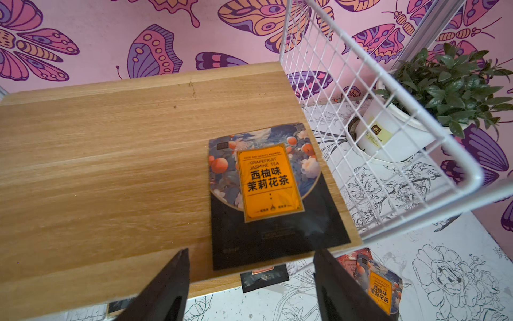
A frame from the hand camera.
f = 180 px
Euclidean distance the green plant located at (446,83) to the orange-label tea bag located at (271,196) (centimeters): 38.2
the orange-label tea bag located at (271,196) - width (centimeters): 3.8
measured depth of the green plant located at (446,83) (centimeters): 29.8
